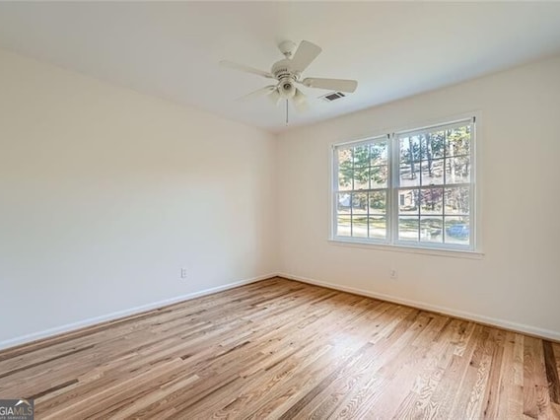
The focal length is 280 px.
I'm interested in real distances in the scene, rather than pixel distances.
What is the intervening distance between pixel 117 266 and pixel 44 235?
772 millimetres

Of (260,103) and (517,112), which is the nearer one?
(517,112)

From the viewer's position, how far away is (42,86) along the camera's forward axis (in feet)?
9.10

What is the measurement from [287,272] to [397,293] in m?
2.05

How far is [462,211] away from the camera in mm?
3152

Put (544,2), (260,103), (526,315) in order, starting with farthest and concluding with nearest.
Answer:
1. (260,103)
2. (526,315)
3. (544,2)

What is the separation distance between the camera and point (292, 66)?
2.23 m

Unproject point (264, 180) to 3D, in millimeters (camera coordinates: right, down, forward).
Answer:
(-270, -529, 5038)

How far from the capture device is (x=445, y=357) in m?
2.29

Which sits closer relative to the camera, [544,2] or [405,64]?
[544,2]

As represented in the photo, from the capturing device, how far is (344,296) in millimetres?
4009

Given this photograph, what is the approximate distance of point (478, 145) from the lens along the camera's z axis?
2982 mm

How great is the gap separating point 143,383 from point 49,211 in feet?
6.44

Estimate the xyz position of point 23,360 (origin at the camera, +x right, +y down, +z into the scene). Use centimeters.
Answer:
(-215, 126, 239)

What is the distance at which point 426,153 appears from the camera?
136 inches

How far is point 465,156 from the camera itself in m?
3.13

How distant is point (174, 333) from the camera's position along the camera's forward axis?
286 cm

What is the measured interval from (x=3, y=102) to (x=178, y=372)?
285 centimetres

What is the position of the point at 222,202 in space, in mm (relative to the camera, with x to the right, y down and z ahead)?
(-899, -116, 4373)

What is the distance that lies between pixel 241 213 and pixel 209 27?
285cm

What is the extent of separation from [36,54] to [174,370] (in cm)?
309

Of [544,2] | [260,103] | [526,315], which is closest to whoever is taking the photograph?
[544,2]

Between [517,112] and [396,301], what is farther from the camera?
[396,301]
